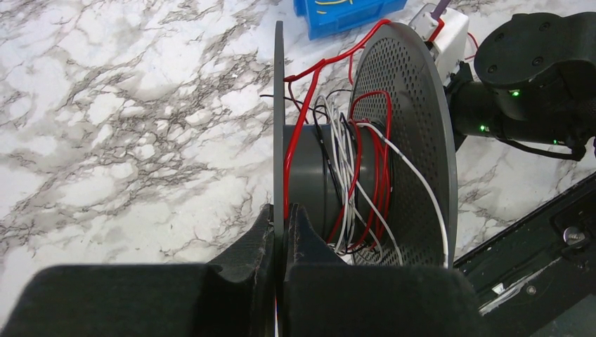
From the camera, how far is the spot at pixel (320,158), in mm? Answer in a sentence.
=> The spot at pixel (320,158) lies at roughly 163 mm from the camera.
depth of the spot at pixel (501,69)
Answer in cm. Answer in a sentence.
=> Looking through the camera, the spot at pixel (501,69) is about 21.8 cm away.
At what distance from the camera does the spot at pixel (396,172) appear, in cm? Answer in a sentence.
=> The camera sees the spot at pixel (396,172) at a depth of 15.0 cm.
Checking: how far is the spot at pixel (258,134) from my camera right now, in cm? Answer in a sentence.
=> In this image, the depth of the spot at pixel (258,134) is roughly 45.1 cm.
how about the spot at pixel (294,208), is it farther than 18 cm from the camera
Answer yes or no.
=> no
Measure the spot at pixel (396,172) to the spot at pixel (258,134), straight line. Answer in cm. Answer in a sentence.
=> The vector from the spot at pixel (396,172) to the spot at pixel (258,134) has a length of 32.5 cm.
